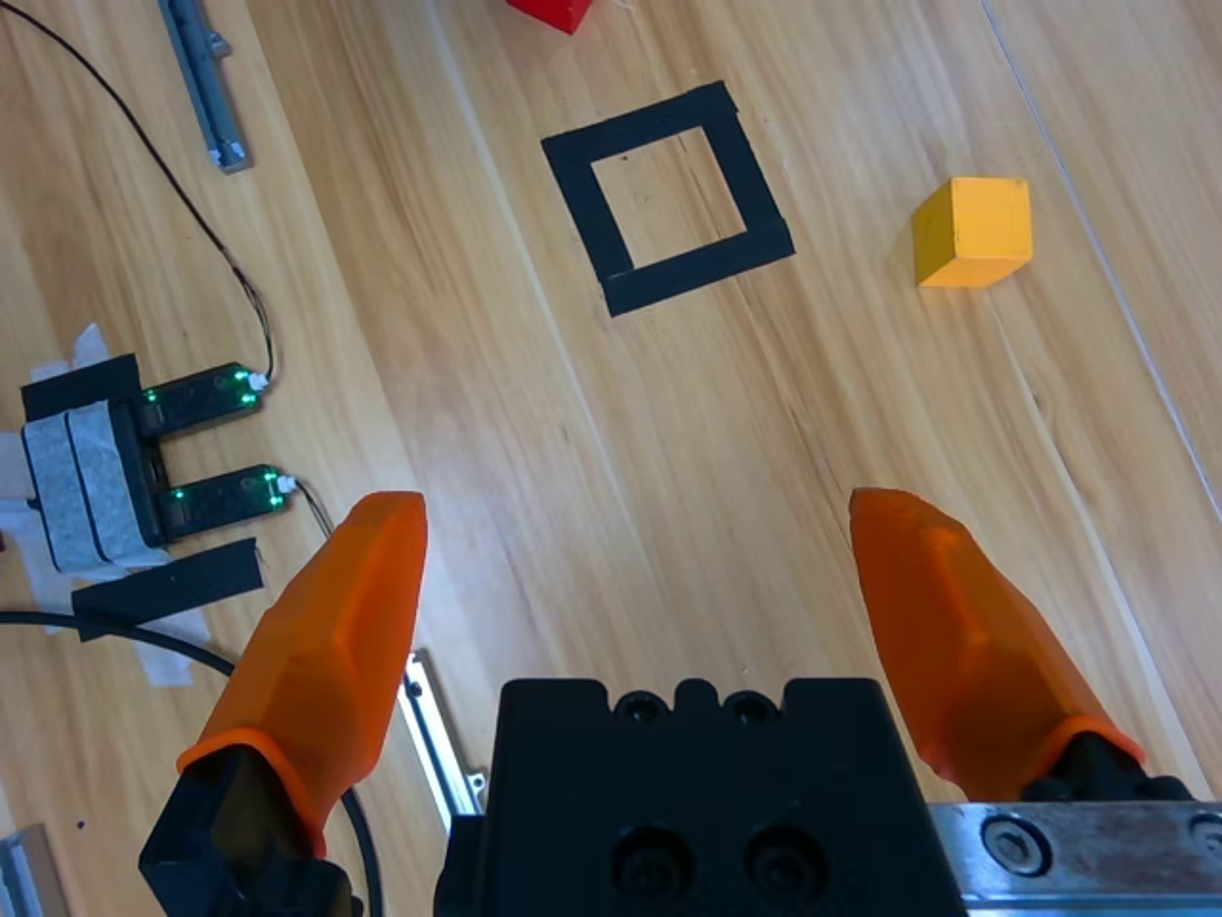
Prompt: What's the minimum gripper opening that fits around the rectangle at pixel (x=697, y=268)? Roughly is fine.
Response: approximately 10 cm

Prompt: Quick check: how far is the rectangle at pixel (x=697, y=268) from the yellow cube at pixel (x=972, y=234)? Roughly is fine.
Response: approximately 13 cm

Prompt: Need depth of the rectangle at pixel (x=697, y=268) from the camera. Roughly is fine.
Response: approximately 38 cm

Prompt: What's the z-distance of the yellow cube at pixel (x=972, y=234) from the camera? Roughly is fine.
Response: approximately 35 cm

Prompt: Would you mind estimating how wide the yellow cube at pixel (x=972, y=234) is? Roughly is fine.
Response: approximately 6 cm

